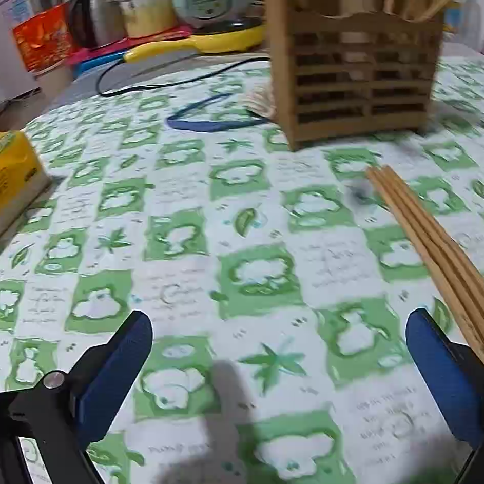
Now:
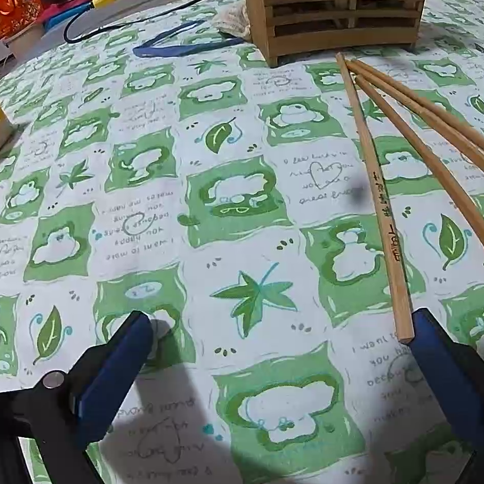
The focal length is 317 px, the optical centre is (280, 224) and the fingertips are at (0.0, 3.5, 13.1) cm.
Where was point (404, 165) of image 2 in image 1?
[405, 253]
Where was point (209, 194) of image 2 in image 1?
[236, 274]
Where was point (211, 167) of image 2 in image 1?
[238, 249]
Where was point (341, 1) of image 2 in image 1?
[358, 90]
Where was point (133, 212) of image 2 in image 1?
[169, 283]
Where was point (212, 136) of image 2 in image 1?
[240, 220]
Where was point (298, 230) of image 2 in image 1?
[311, 310]
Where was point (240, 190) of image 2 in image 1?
[264, 272]
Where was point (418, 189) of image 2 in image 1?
[415, 275]
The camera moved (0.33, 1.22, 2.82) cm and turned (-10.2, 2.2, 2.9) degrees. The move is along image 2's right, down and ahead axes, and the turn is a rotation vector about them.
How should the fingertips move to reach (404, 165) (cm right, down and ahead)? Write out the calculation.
Same point in image 1: (405, 253)
Lens distortion: too large to triangulate
Depth by eye ≈ 15.7 cm
Right of the camera ≈ 6.6 cm
Down from the camera ≈ -3.2 cm
Offset = (right, down, depth) - fingertips = (6.6, -3.2, 15.7) - (0.0, 3.5, 13.1) = (6.6, -6.7, 2.6) cm
Between the fingers? no
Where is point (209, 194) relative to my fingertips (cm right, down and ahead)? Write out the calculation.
Same point in image 1: (236, 274)
Lens distortion: small
With the camera's turn undone = (236, 274) rotated by (10.2, -2.2, -2.9) degrees = (225, 220)
Shift in y = 220 - 194 = 26 px
Pixels from centre = 220 - 224 = -4 px
Depth = (focal length · move down - pixels from centre · move ahead) / shift = (317 · 1.22 - (-4) · 2.82) / 26 = (386.74 - (-11.28)) / 26 = 398.02 / 26 = 15.3 cm
Right of the camera = (x - centre x) · depth / focal length = (209 - 280) · 15.3 / 317 = -3.4 cm
Down from the camera = (y - centre y) · depth / focal length = (194 - 224) · 15.3 / 317 = -1.4 cm
Offset = (right, down, depth) - fingertips = (-3.4, -1.4, 15.3) - (0.0, 3.5, 13.1) = (-3.4, -4.9, 2.2) cm
Between the fingers? no
